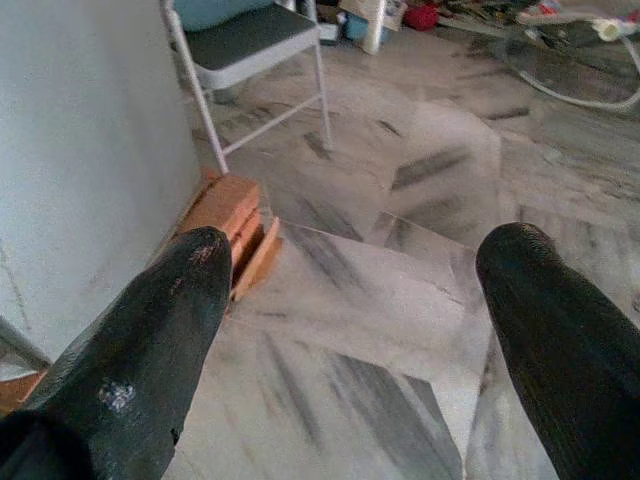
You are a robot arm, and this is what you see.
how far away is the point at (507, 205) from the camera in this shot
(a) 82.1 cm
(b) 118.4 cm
b
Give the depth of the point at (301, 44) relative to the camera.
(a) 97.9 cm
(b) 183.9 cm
a
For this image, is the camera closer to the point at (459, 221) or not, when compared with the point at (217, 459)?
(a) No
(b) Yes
a
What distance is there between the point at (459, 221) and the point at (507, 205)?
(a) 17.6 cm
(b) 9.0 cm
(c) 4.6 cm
a
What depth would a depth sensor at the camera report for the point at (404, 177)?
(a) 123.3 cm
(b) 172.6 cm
a
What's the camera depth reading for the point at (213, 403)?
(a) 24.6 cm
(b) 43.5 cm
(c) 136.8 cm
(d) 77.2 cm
d
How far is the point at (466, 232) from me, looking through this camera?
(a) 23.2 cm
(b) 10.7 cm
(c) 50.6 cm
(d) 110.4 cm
d
